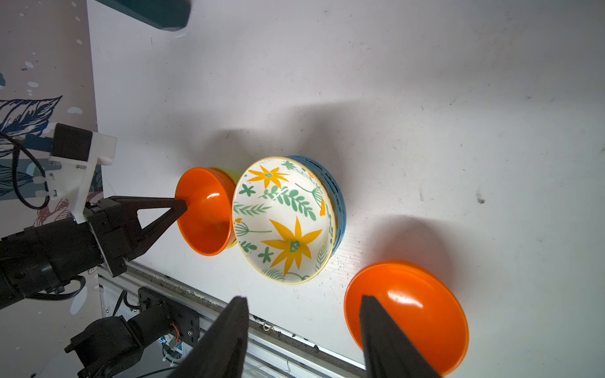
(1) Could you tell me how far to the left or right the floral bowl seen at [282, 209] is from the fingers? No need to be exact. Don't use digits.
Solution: twenty-seven millimetres to the left
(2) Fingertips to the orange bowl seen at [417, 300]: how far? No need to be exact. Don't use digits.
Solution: one hundred ninety-nine millimetres
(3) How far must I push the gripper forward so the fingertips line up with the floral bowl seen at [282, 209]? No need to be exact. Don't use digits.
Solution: one hundred sixty-two millimetres
